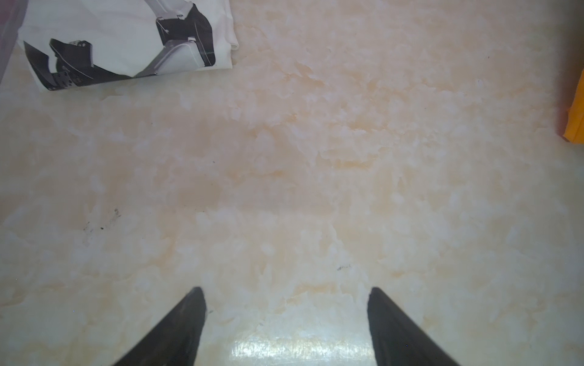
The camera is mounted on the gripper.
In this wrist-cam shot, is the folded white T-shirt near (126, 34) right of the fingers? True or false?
false
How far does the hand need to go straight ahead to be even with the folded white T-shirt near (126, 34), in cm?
~21.9 cm
